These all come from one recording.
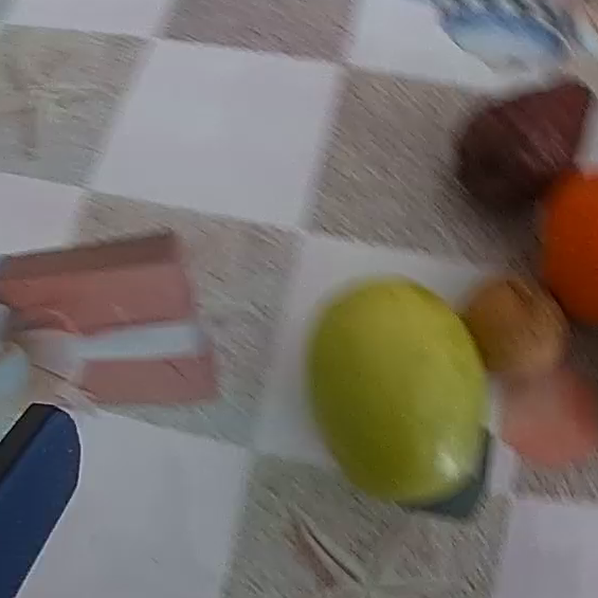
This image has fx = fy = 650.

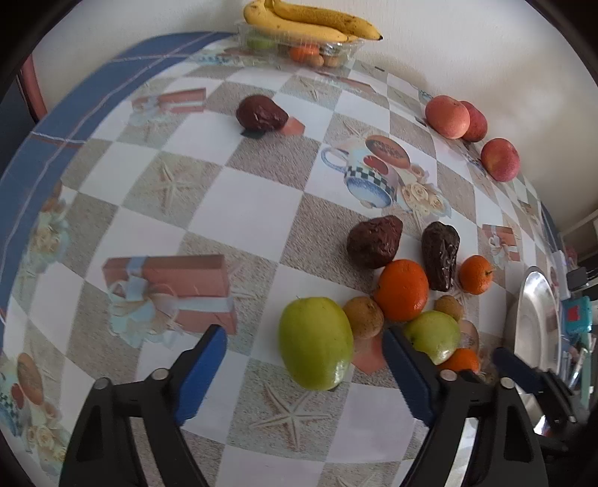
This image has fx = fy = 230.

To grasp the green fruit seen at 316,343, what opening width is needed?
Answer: 0.037 m.
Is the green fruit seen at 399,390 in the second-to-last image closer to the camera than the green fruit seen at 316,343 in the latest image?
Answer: No.
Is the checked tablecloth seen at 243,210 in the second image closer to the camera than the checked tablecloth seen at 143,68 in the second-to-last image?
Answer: Yes.
